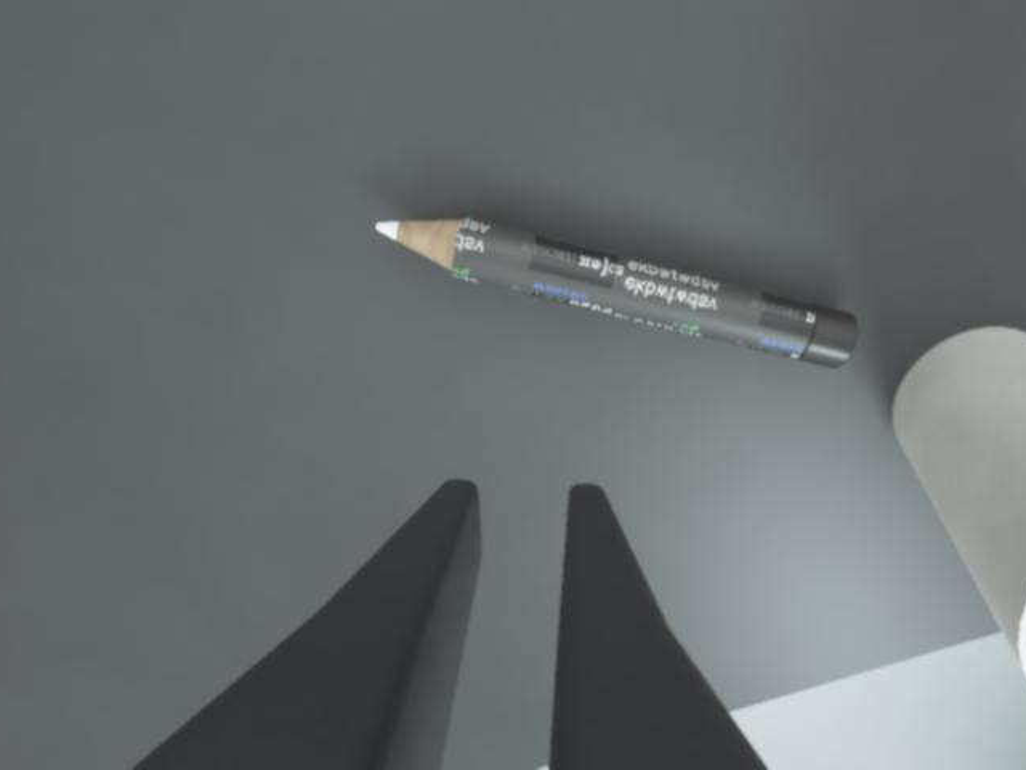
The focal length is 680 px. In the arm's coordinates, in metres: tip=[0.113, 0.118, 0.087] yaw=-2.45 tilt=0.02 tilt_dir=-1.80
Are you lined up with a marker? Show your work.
Marker: pixel (632, 289)
Spot straight below the gripper: (552, 314)
Gap right in the picture ≈ 0.023 m
Gap up in the picture ≈ 0.014 m
Picture right, in the arm's axes = (cos(yaw), sin(yaw)) = (cos(-2.45), sin(-2.45)) = (-0.770, -0.638)
Picture up, in the arm's axes = (-sin(yaw), cos(yaw)) = (0.638, -0.770)
Move = gap right × picture right + gap up × picture up = 0.023 × (-0.770, -0.638) + 0.014 × (0.638, -0.770) = (-0.009, -0.025) m
Goal = tip + move = (0.113, 0.118) + (-0.009, -0.025) = (0.104, 0.093) m
Length of the move = √((-0.009)² + (-0.025)²) = 0.027 m
Lined up (within 0.02 m)? 0.027 ≥ 0.02, so no
